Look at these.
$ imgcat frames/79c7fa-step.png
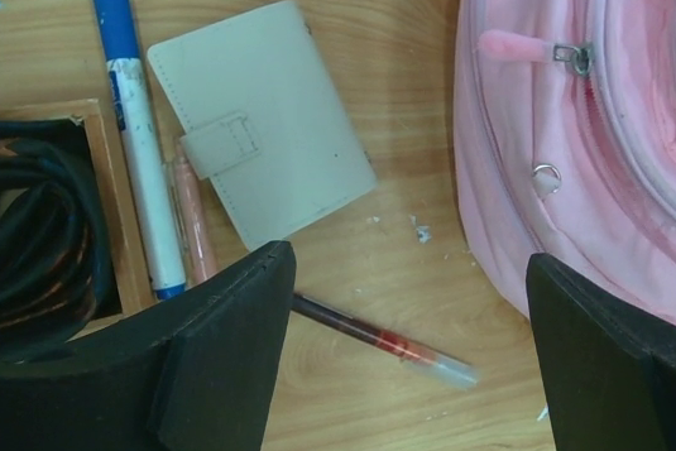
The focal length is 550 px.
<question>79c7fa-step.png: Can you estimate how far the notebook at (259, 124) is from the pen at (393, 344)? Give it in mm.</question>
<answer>137 mm</answer>
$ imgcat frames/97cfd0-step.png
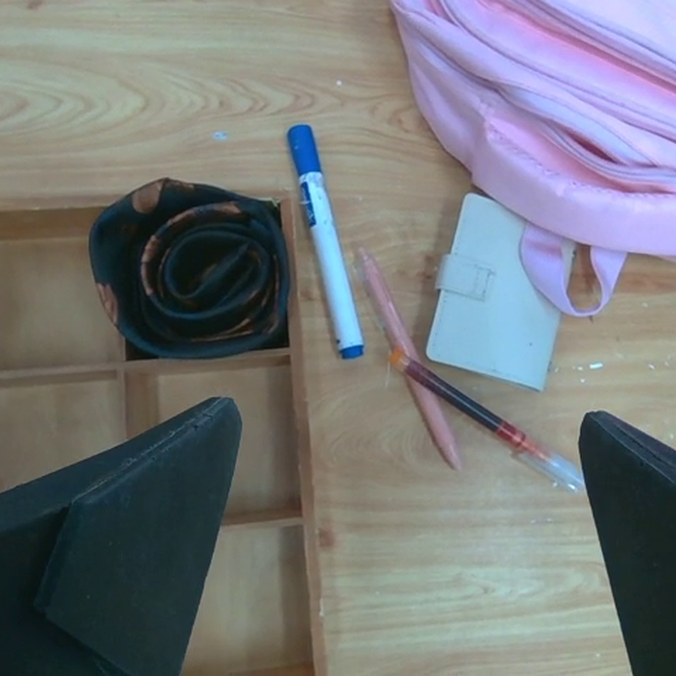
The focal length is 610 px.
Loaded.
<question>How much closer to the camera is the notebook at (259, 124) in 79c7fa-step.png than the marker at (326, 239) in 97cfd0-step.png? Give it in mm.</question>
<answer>95 mm</answer>
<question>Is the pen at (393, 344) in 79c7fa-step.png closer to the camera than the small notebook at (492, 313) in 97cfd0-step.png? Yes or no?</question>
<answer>Yes</answer>
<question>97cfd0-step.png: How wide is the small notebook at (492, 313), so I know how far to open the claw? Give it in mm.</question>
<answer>70 mm</answer>
